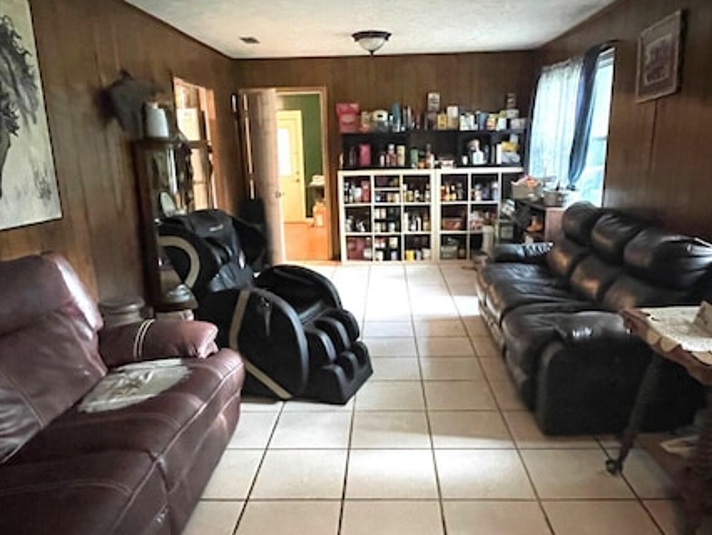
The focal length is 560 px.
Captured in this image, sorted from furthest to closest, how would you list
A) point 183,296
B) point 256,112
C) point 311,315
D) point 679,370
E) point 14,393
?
point 256,112 → point 183,296 → point 311,315 → point 679,370 → point 14,393

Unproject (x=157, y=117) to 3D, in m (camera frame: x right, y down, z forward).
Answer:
(-1.29, -0.97, 3.71)

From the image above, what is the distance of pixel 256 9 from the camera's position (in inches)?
159

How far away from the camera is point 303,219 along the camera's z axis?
9.23 metres

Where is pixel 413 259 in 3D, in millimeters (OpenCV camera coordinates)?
(685, -79, 6562)

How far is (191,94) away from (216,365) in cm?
359

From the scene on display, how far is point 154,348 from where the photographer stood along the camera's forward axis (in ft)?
8.19

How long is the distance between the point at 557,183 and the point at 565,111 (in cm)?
63

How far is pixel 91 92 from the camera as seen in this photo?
329 centimetres

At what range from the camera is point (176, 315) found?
12.6ft

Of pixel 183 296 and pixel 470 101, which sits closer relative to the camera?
pixel 183 296

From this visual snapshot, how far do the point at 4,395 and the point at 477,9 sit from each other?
3.84 meters

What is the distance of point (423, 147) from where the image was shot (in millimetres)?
6550

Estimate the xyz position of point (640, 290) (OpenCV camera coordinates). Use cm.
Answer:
(146, 12, 282)

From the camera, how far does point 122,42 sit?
3704 mm

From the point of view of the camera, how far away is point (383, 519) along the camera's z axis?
205 cm

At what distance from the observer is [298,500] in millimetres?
2169

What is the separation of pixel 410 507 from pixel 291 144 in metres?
7.64

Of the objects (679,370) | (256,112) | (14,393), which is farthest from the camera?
(256,112)

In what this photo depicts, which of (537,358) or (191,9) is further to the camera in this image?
(191,9)

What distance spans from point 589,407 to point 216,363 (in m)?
1.71

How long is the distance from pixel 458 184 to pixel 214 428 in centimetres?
479

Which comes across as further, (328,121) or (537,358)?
(328,121)
